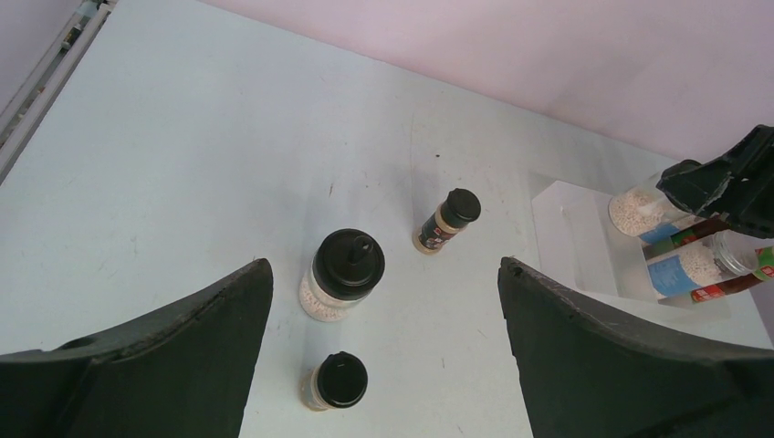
Question: What's the depth to the black-lidded jar at (458, 210), in mm? Tell me briefly.
Answer: It's about 422 mm away.

Question: With the gripper opened to 60 mm, will the black-lidded jar at (458, 210) fit between the fingers?
Answer: Yep

Question: How far is the black-lidded jar at (458, 210) located from the tiny jar at (334, 383), in mm? Tell me briefly.
Answer: About 216 mm apart.

